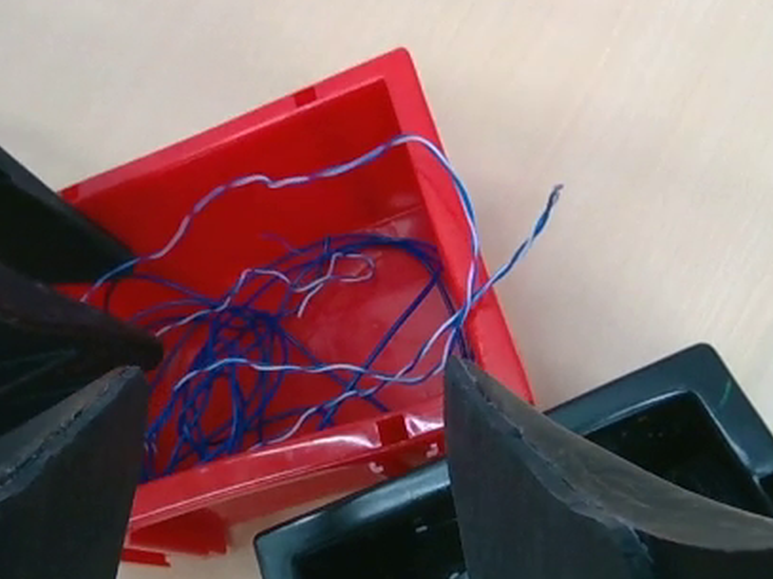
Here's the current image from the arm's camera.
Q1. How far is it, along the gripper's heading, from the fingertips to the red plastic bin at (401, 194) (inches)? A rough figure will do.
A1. 5 inches

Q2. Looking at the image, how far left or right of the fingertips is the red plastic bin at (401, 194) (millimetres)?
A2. Right 36 millimetres

